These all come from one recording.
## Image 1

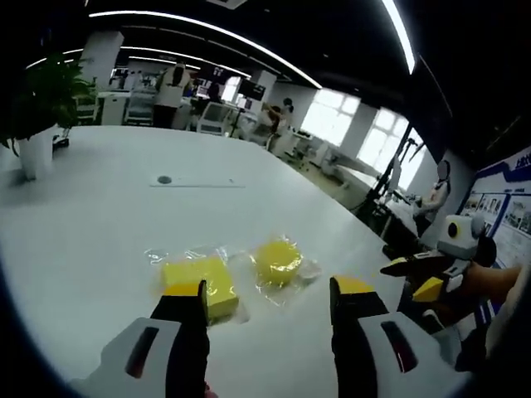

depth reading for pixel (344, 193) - 2.88 m
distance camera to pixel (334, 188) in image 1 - 4.09 m
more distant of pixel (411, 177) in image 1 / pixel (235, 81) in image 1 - Pixel (235, 81) in image 1
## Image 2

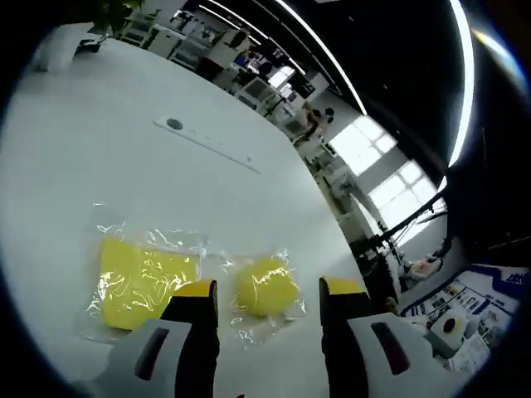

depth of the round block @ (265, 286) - 0.19 m
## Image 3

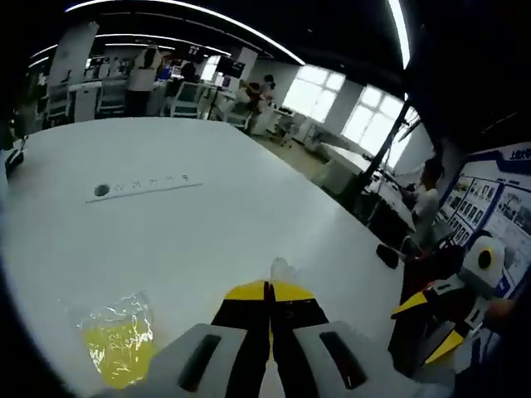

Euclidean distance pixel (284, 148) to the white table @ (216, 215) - 3.96 m
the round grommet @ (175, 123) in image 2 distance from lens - 0.31 m
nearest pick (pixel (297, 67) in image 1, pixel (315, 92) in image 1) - Pixel (297, 67) in image 1
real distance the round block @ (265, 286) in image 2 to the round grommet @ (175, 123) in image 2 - 0.35 m
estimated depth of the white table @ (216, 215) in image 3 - 0.34 m
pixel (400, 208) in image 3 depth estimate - 0.64 m
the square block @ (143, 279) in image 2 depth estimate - 0.10 m
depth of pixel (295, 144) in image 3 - 4.71 m
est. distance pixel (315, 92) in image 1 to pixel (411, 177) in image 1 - 4.10 m
